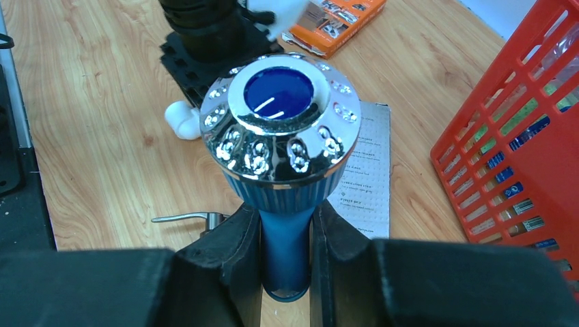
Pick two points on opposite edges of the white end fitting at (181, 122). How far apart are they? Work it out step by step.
Real span: about 4.3 cm
Edges: (180, 100), (183, 139)
Apparent span = sqrt((183 - 180)^2 + (139 - 100)^2) = 39 px
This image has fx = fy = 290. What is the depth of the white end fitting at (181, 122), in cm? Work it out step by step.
Distance = focal length * real span / apparent span = 290 * 4.3 / 39 = 32.0 cm
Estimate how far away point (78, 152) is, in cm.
33.2
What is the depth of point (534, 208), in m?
0.229
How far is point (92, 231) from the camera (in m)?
0.293
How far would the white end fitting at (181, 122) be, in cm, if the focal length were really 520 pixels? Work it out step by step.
Distance = focal length * real span / apparent span = 520 * 4.3 / 39 = 57.3 cm
